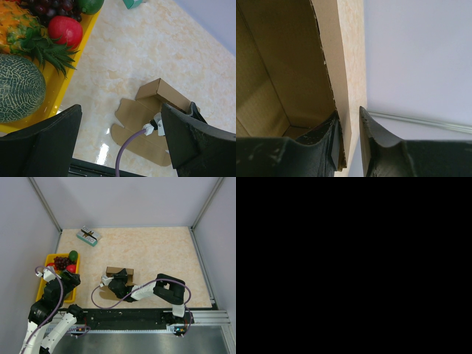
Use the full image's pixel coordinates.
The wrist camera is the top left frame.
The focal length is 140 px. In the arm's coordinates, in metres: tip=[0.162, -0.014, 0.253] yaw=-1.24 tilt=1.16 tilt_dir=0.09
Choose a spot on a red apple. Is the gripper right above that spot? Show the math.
Red apple: pixel (65, 31)
Going straight down, the gripper lands at: (75, 115)
Gap right in the image ≈ -0.047 m
Gap up in the image ≈ 0.176 m
Image right, in the arm's axes = (cos(yaw), sin(yaw)) = (cos(-1.24), sin(-1.24)) = (0.325, -0.946)
Image up, in the arm's axes = (-sin(yaw), cos(yaw)) = (0.946, 0.325)
Move = gap right × image right + gap up × image up = -0.047 × (0.325, -0.946) + 0.176 × (0.946, 0.325) = (0.151, 0.102) m
New position = tip + move = (0.162, -0.014) + (0.151, 0.102) = (0.313, 0.088) m
Distance to move = √(0.151² + 0.102²) = 0.182 m
Lined up (within 0.02 m)? 0.182 ≥ 0.02, so no
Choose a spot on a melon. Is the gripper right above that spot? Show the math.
Melon: pixel (18, 88)
Going straight down, the gripper lands at: (75, 115)
Gap right in the image ≈ -0.109 m
Gap up in the image ≈ 0.033 m
Image right, in the arm's axes = (cos(yaw), sin(yaw)) = (cos(-1.24), sin(-1.24)) = (0.325, -0.946)
Image up, in the arm's axes = (-sin(yaw), cos(yaw)) = (0.946, 0.325)
Move = gap right × image right + gap up × image up = -0.109 × (0.325, -0.946) + 0.033 × (0.946, 0.325) = (-0.004, 0.114) m
New position = tip + move = (0.162, -0.014) + (-0.004, 0.114) = (0.158, 0.100) m
Distance to move = √((-0.004)² + 0.114²) = 0.114 m
Lined up (within 0.02 m)? 0.114 ≥ 0.02, so no
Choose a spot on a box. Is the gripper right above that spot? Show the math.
Box: pixel (149, 107)
Going straight down, the gripper lands at: (75, 115)
Gap right in the image ≈ 0.233 m
Gap up in the image ≈ 0.033 m
Image right, in the arm's axes = (cos(yaw), sin(yaw)) = (cos(-1.24), sin(-1.24)) = (0.325, -0.946)
Image up, in the arm's axes = (-sin(yaw), cos(yaw)) = (0.946, 0.325)
Move = gap right × image right + gap up × image up = 0.233 × (0.325, -0.946) + 0.033 × (0.946, 0.325) = (0.107, -0.210) m
New position = tip + move = (0.162, -0.014) + (0.107, -0.210) = (0.269, -0.224) m
Distance to move = √(0.107² + (-0.210)²) = 0.236 m
Lined up (within 0.02 m)? 0.236 ≥ 0.02, so no
